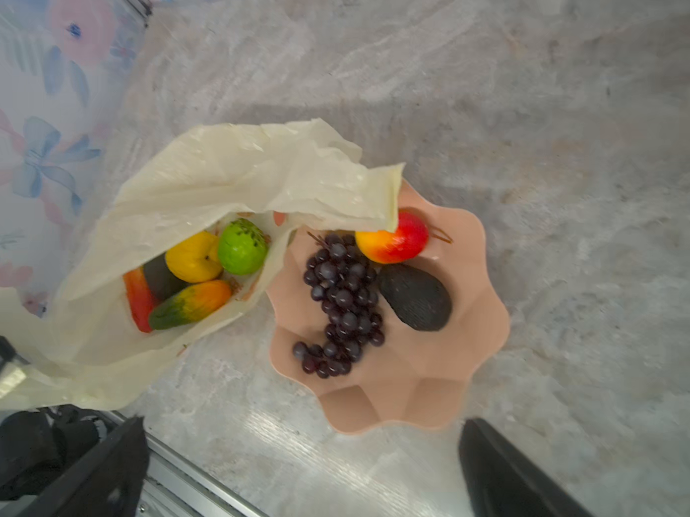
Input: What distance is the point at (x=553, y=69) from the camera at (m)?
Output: 0.416 meters
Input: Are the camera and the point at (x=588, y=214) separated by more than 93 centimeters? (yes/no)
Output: No
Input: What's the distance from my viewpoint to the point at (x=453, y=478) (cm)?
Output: 36.6 centimeters
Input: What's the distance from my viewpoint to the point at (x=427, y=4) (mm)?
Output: 476 millimeters
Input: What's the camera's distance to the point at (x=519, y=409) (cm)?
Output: 36.3 centimeters
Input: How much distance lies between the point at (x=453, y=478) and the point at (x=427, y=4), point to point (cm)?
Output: 55.8 centimeters
